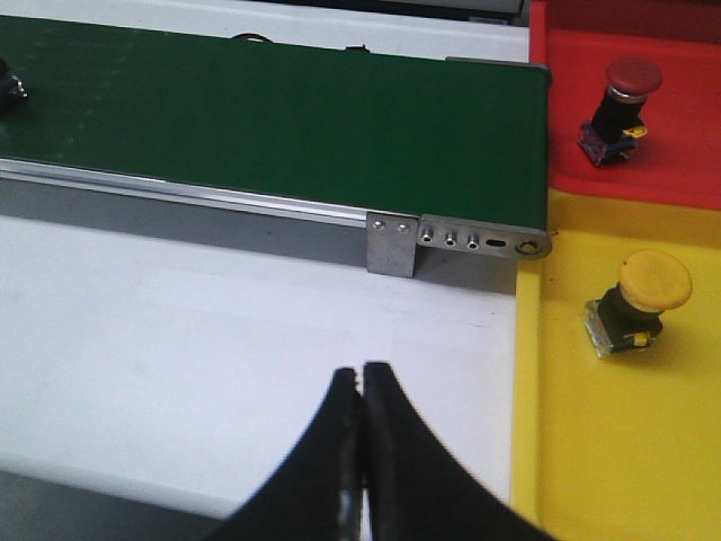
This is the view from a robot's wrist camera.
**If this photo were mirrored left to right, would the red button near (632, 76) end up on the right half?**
no

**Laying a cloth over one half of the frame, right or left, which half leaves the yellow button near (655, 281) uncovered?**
left

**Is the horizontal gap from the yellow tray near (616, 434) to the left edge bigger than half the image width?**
yes

